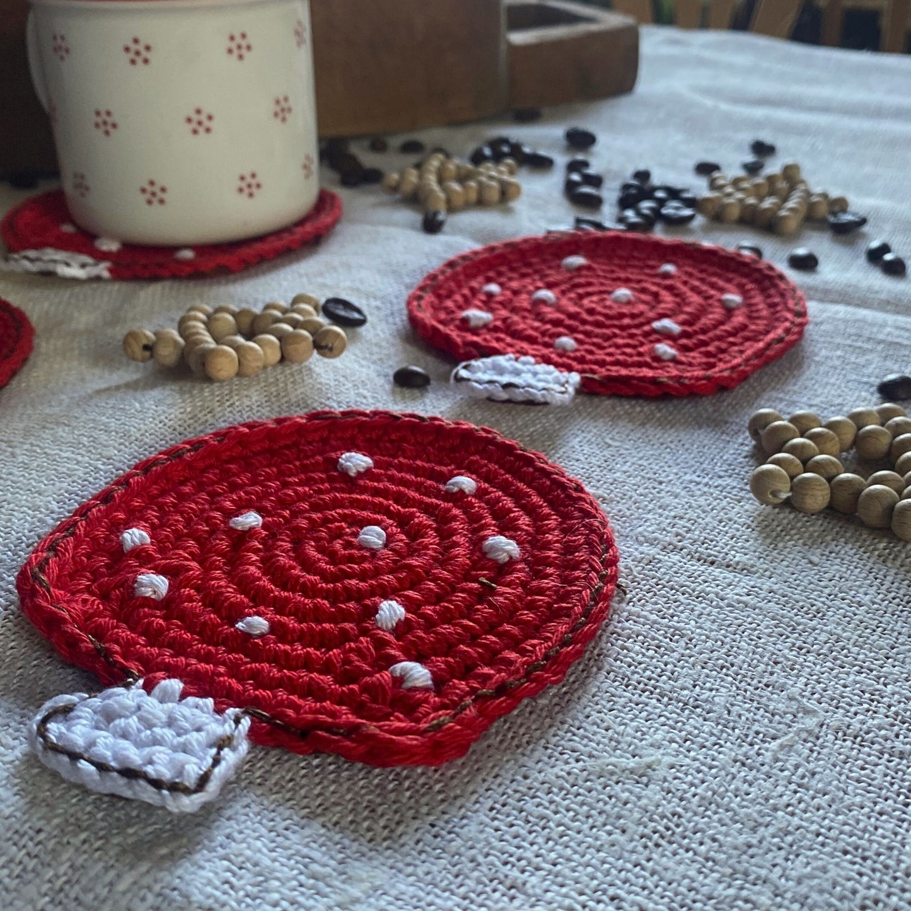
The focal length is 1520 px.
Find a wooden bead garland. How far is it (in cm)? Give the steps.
Location: (237, 338)
Opposite edges: (123, 349), (342, 333)
Apparent span = √((342 - 123)² + (349 - 333)²) = 220 px
Physical span ≈ 5.3 cm
Distance = focal length × physical span / apparent span = 1520 × 5.3 / 220 = 36.6 cm
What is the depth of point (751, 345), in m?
0.372
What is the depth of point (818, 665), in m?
0.285
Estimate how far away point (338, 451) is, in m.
0.330
